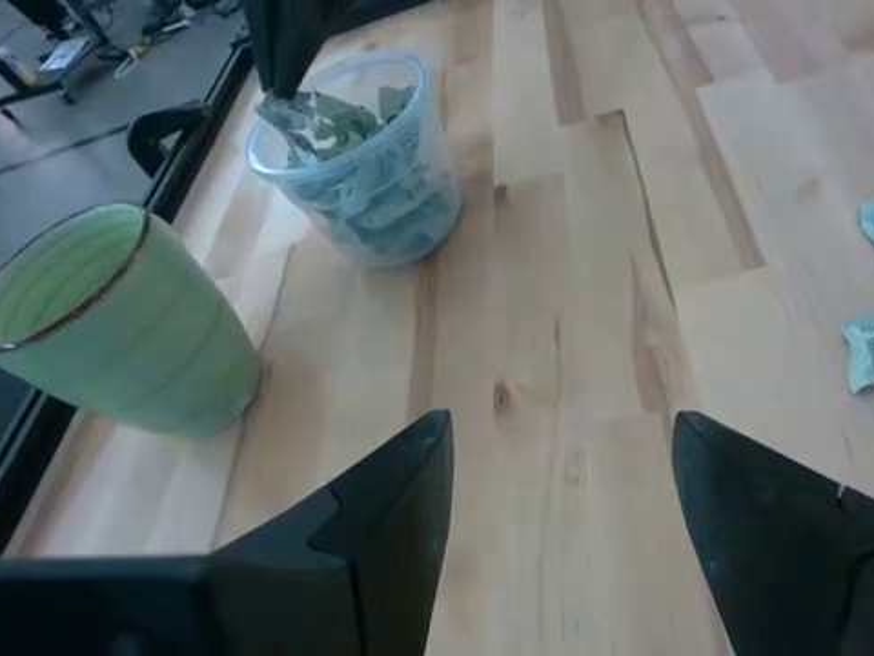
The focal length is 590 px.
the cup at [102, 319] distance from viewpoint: 234 mm
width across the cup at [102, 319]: 83 mm
